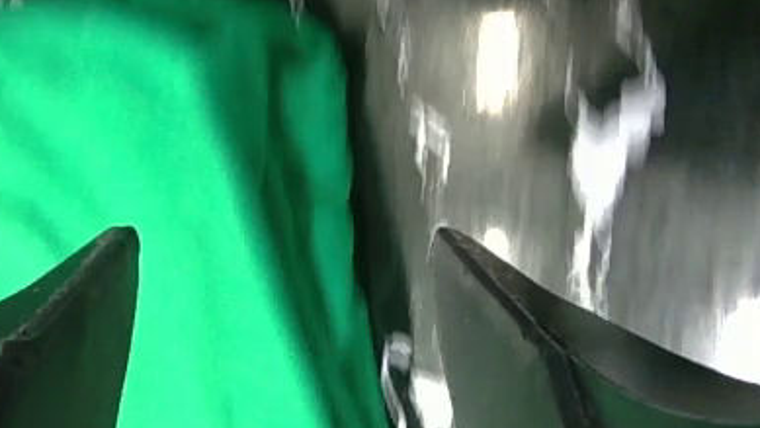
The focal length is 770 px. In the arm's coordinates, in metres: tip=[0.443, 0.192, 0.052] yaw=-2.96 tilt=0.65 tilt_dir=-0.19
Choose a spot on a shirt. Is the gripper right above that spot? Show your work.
Shirt: at (126, 176)
Where the gripper would land: (388, 139)
Gap right in the image ≈ -0.058 m
Gap up in the image ≈ -0.019 m
Image right, in the arm's axes = (cos(yaw), sin(yaw)) = (cos(-2.96), sin(-2.96)) = (-0.984, -0.181)
Image up, in the arm's axes = (-sin(yaw), cos(yaw)) = (0.181, -0.984)
Move = gap right · image right + gap up · image up = -0.058 · (-0.984, -0.181) + (-0.019) · (0.181, -0.984) = (0.054, 0.029) m
New position = tip + move = (0.443, 0.192) + (0.054, 0.029) = (0.497, 0.221) m
Length of the move = √(0.054² + 0.029²) = 0.061 m
Lined up (within 0.02 m)? 0.061 ≥ 0.02, so no
